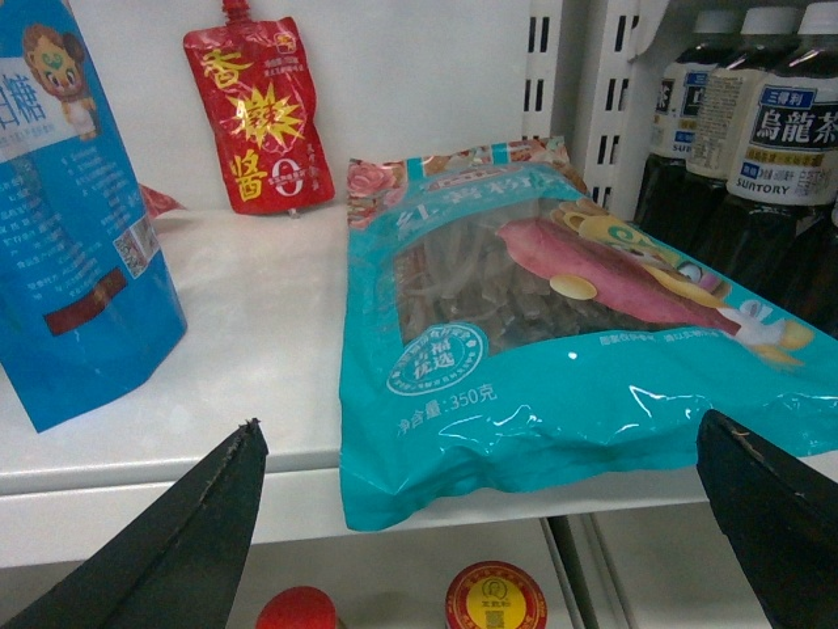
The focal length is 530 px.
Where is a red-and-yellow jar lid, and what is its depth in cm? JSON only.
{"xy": [495, 596], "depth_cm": 35.0}
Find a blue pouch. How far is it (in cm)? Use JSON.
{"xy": [71, 223], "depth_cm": 21.7}
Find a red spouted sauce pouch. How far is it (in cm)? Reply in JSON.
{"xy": [259, 118], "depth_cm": 43.6}
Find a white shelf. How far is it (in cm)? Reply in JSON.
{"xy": [249, 353], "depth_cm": 27.4}
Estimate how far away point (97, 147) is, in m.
0.232
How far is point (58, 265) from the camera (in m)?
0.208
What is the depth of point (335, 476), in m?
0.205
